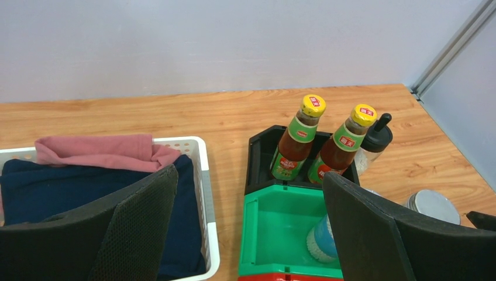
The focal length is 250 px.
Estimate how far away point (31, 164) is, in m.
0.34
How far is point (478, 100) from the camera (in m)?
0.62
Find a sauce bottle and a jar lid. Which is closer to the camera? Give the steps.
Sauce bottle: at (292, 153), depth ≈ 39.3 cm
Jar lid: at (433, 204), depth ≈ 31.2 cm
Comparison: 31.2 < 39.3
Closer: jar lid
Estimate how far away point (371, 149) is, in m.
0.43
